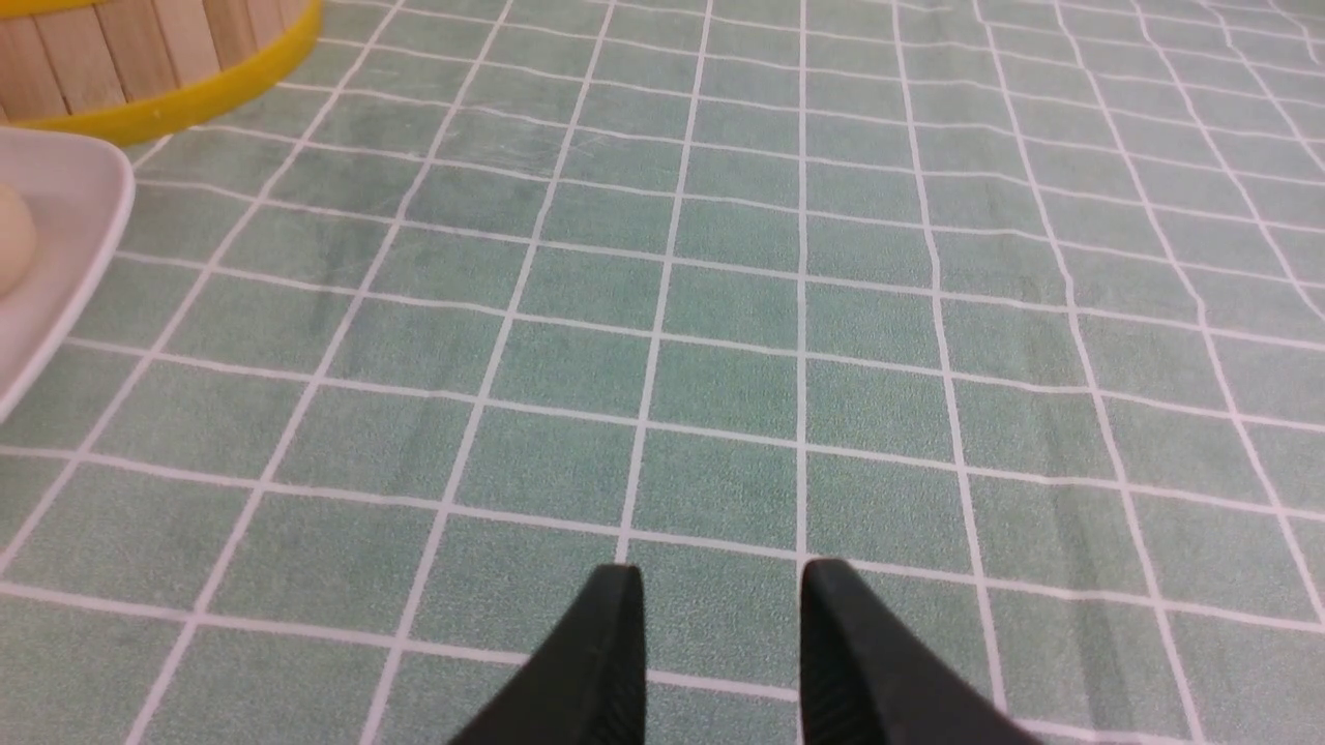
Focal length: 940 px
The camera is 8.3 in above the work surface.
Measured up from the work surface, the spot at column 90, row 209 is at 0.7 in.
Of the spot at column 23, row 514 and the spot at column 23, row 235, the spot at column 23, row 235 is higher.
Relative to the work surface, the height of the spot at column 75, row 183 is 0.8 in.
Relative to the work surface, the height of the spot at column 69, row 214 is 0.6 in.
